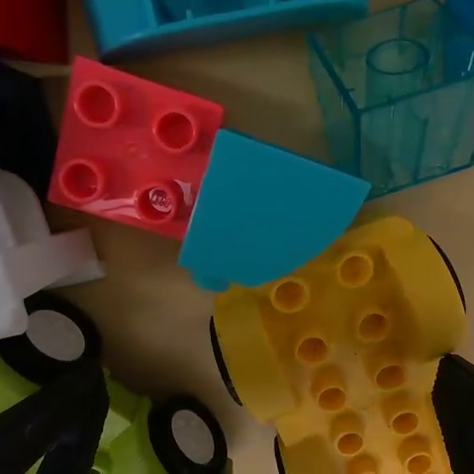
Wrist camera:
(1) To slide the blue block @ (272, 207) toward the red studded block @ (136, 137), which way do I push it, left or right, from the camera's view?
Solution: left
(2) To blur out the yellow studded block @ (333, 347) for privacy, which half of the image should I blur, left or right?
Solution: right
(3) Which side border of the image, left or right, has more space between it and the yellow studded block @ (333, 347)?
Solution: left
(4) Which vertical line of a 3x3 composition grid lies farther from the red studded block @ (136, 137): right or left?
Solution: right
